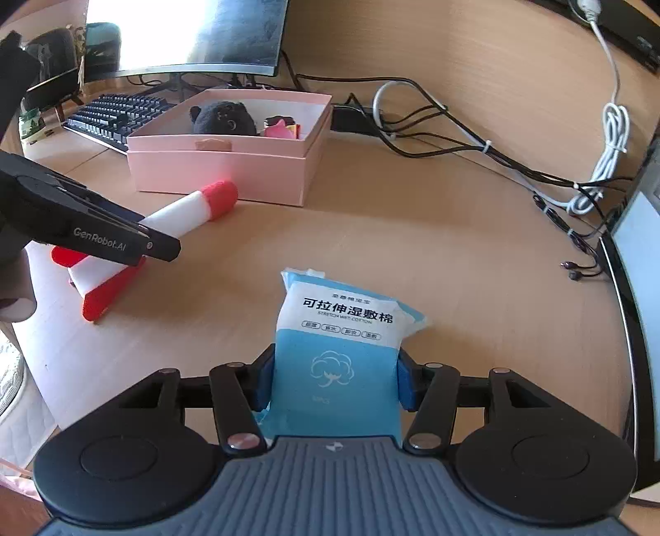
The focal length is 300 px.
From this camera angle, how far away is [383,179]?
1.141ft

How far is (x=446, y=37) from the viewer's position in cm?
33.2

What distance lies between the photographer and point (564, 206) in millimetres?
381

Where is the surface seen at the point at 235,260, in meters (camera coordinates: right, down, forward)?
(-0.077, -0.014, 0.232)

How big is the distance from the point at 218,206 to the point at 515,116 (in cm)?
42.5

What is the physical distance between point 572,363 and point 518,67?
15.59 inches

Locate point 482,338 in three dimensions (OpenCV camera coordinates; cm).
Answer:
(10.8, 4.4, 20.8)

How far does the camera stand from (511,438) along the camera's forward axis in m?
0.053

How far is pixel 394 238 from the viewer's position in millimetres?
274

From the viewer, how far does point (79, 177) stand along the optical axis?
306 millimetres

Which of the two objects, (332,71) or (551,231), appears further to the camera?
(332,71)

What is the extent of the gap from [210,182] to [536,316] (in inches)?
12.92

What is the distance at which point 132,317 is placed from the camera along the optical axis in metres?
0.183

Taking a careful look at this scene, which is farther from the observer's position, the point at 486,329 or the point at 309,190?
the point at 309,190

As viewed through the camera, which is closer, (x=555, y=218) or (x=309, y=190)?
(x=309, y=190)

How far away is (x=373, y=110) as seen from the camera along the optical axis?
1.263 feet

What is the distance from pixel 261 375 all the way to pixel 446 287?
0.602 ft

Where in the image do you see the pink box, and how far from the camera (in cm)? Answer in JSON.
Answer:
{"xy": [223, 168], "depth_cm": 26.4}
